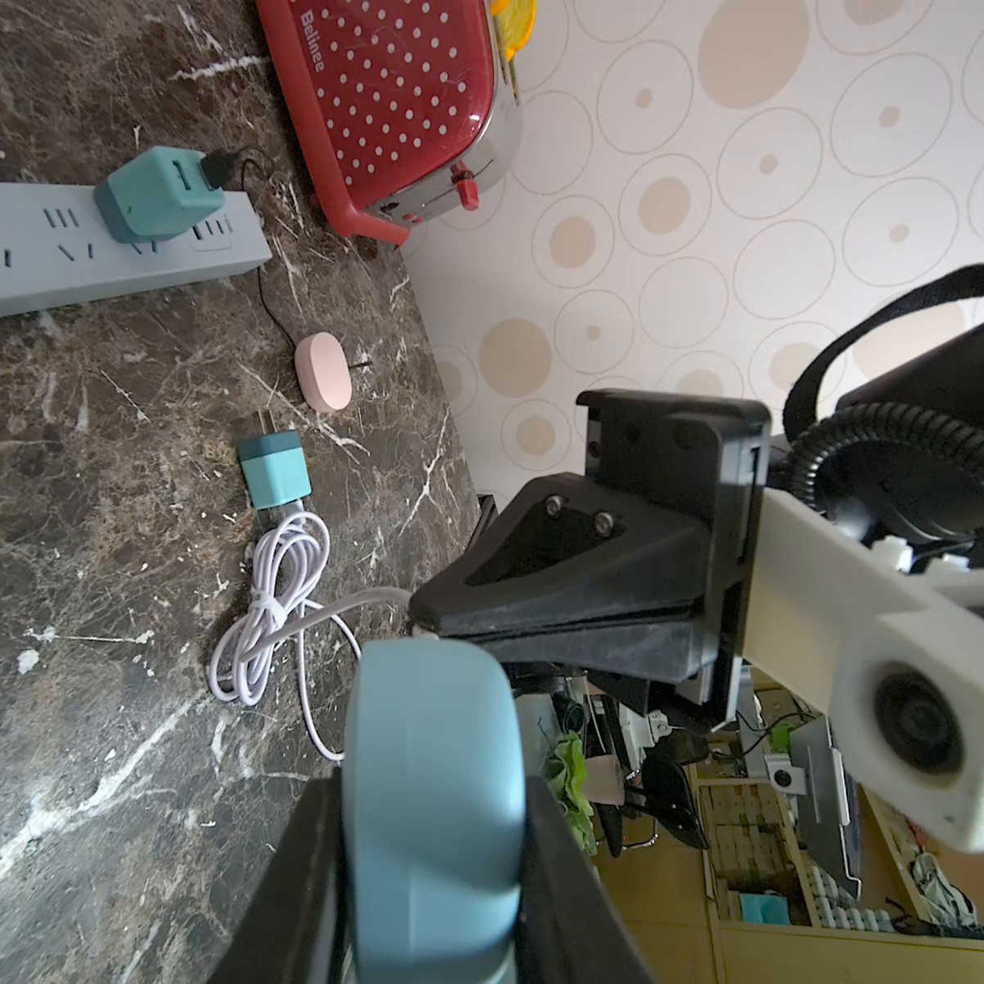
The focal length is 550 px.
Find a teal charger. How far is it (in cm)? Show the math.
Position in the image: (156, 196)
Opposite edges: (106, 223), (202, 171)
Apparent size = √((202 − 106)² + (223 − 171)²) = 109 px
Physical size ≈ 5.3 cm
Depth = focal length × physical size / apparent size = 550 × 5.3 / 109 = 26.7 cm
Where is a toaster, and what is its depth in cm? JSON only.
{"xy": [396, 73], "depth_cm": 46.4}
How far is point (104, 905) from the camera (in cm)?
24.1
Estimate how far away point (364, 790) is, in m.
0.07
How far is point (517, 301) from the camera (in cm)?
76.5
